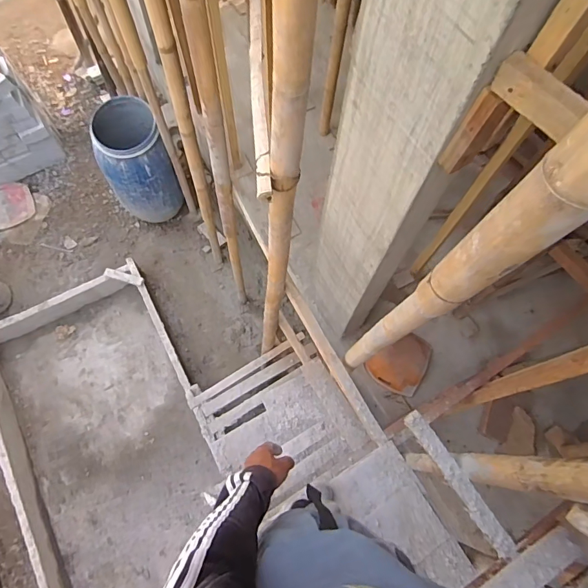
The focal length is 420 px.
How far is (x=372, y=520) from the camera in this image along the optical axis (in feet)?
4.589

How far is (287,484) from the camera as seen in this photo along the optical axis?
73.59 inches

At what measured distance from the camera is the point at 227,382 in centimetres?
261.9

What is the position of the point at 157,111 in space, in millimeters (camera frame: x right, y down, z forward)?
(-827, -1110, 2578)

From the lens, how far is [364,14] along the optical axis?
3.554 ft

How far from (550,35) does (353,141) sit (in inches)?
27.71

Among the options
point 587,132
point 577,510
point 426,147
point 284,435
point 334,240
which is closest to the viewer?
point 587,132

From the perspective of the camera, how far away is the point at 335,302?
2.461 m

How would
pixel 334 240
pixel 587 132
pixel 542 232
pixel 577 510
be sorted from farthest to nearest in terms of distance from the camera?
pixel 334 240, pixel 577 510, pixel 542 232, pixel 587 132

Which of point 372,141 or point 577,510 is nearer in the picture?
point 577,510

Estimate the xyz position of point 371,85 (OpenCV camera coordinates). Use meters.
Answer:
(0.218, -0.583, 1.187)

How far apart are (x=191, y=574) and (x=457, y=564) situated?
1.347 meters

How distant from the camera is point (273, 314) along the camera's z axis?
2.013 m

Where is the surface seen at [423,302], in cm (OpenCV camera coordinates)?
(24.8, 1.5, 81.0)

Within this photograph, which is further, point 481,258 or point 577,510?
point 577,510

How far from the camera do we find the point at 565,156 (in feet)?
1.326

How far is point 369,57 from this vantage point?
44.93 inches

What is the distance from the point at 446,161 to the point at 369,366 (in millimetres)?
1804

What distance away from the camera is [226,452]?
2.368 metres

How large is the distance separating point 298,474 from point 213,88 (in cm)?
159.1

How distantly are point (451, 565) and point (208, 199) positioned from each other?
87.86 inches

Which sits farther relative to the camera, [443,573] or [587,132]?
[443,573]

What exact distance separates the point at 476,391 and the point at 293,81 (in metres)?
1.306
